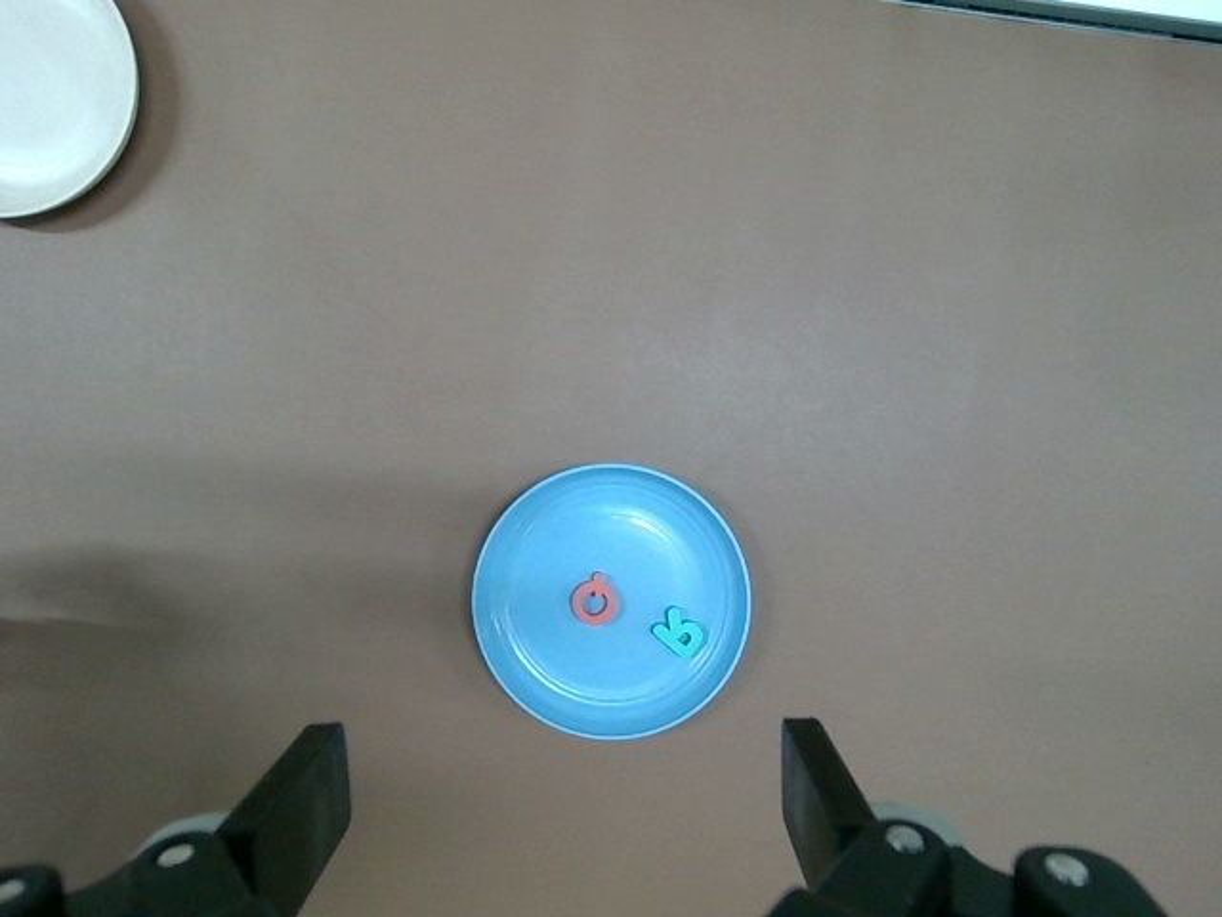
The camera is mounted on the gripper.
I need the width of the blue plate near (613,583).
I'd estimate 19.6 centimetres.
